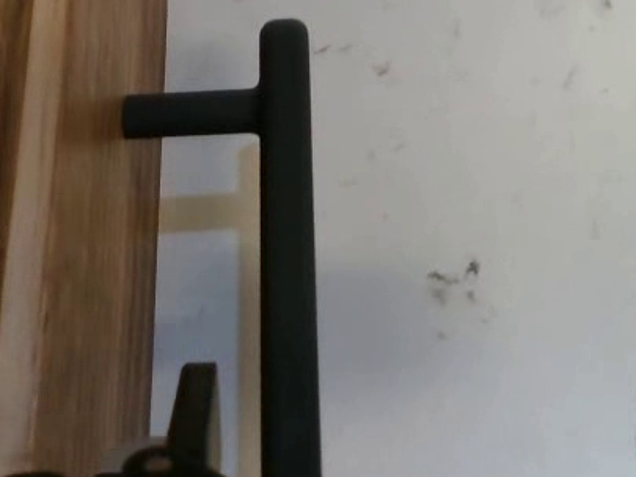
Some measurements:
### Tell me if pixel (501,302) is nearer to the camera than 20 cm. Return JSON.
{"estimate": false}

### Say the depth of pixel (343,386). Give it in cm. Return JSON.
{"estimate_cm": 30.5}

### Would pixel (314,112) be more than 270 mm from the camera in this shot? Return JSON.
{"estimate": true}

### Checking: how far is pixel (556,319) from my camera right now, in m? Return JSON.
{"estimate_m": 0.309}

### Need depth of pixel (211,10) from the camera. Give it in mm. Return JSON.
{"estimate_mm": 371}

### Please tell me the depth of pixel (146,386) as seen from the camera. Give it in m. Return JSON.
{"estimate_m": 0.300}

